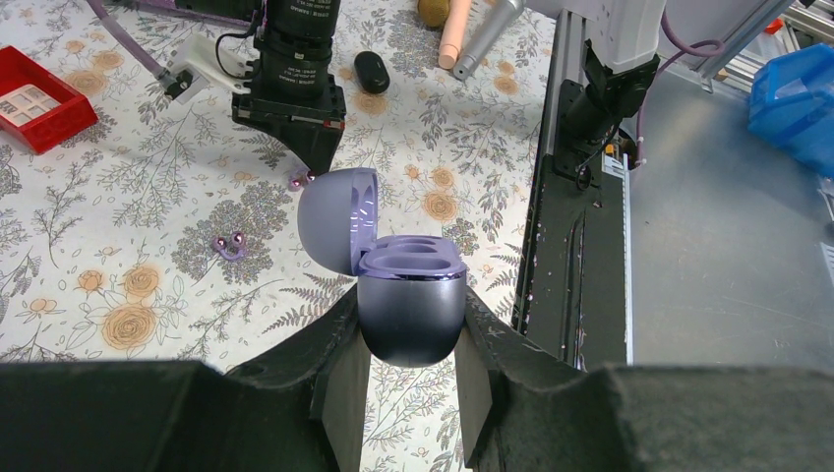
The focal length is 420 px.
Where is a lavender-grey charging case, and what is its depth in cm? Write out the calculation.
Position in the image: (409, 267)
Edge pixels: (331, 172), (448, 353)
Size in the image = sqrt((448 - 331)^2 + (353 - 172)^2) = 216 px
True size ≈ 5.3 cm
Depth = focal length * true size / size in the image = 420 * 5.3 / 216 = 10.3 cm
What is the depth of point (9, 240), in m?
0.36
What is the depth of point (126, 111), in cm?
45.2
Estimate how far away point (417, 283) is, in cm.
9.5
